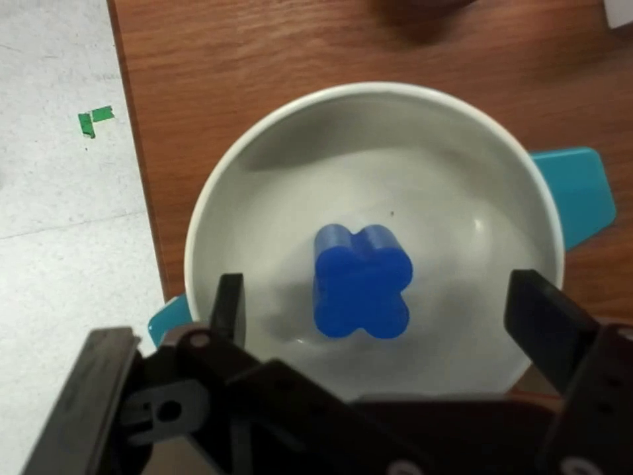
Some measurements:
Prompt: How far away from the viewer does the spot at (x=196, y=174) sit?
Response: 22 cm

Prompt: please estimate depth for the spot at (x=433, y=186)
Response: 21 cm

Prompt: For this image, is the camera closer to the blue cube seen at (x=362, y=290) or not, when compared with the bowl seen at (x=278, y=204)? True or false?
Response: true

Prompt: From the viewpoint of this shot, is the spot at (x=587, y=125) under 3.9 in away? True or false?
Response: false

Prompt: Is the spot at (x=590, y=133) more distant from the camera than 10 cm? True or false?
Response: true

